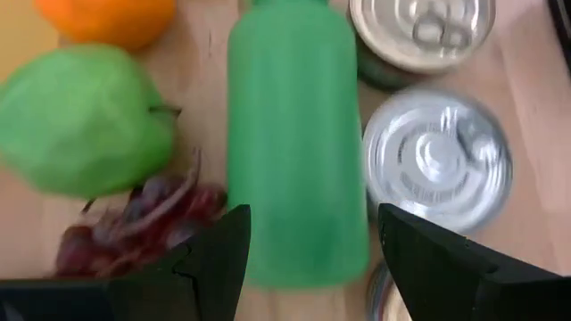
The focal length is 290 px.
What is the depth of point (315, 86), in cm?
12.8
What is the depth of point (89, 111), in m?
0.122
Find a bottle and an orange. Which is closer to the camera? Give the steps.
Bottle: at (294, 123), depth ≈ 12.4 cm
Orange: at (123, 23), depth ≈ 15.8 cm
Comparison: 12.4 < 15.8
Closer to the camera: bottle
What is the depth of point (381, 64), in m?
0.173
